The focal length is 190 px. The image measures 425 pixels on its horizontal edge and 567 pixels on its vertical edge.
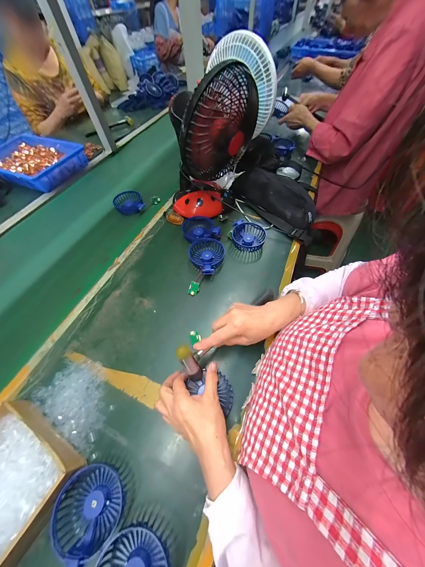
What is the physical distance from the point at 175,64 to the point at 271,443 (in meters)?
2.08

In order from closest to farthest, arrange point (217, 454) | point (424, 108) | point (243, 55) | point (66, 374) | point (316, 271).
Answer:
point (217, 454) < point (66, 374) < point (243, 55) < point (424, 108) < point (316, 271)

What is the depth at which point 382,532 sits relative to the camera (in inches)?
5.33

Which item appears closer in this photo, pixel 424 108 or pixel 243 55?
pixel 243 55

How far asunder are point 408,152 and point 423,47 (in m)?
0.32

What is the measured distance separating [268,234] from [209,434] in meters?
0.47

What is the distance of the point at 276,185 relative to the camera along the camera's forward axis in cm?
54.2

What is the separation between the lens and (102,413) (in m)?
0.34

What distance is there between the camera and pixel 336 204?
2.674ft

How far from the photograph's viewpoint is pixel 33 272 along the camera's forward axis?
0.67 m

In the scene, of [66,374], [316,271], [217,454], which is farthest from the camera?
[316,271]

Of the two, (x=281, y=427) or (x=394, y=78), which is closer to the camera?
(x=281, y=427)

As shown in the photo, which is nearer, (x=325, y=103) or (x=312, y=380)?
(x=312, y=380)

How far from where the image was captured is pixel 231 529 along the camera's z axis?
0.725ft

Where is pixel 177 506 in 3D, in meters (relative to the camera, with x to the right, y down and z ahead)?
(-0.052, 0.334, 0.291)

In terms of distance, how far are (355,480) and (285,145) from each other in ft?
2.79

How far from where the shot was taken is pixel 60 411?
33.4 centimetres

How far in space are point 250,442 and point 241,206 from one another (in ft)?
1.89

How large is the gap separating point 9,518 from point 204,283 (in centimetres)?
44.2

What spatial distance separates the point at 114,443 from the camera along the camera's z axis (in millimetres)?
321

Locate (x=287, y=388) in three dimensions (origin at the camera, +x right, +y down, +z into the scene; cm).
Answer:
(9.8, 13.7, 25.3)

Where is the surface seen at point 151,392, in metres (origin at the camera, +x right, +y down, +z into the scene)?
(-0.111, 0.199, 0.357)

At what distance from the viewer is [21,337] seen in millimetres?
661
